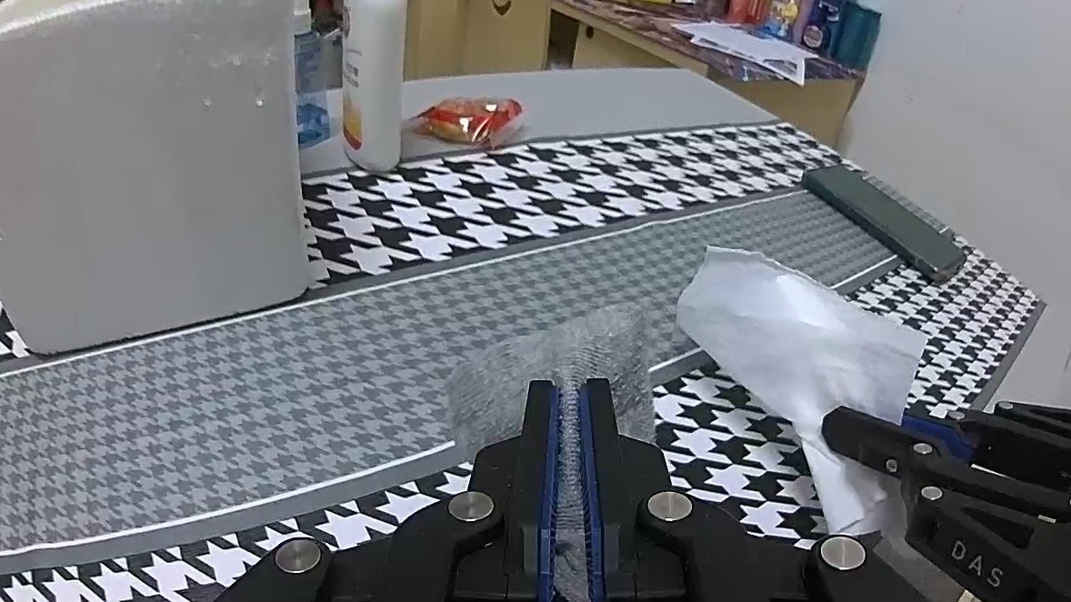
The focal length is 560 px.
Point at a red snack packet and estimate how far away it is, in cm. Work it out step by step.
Location: (472, 116)
Edge pixels: (416, 122), (516, 122)
Span in the image = 516 - 416 = 100 px
Actual span: about 8.0 cm
Depth = focal length * actual span / span in the image = 560 * 8.0 / 100 = 44.8 cm
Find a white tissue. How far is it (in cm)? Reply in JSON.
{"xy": [799, 336], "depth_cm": 21.9}
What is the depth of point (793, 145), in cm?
56.3
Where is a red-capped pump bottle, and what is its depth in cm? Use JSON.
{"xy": [375, 53], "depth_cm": 32.6}
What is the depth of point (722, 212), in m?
0.407
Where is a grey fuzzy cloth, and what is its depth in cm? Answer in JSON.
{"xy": [562, 358], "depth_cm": 13.1}
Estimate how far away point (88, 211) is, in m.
0.171
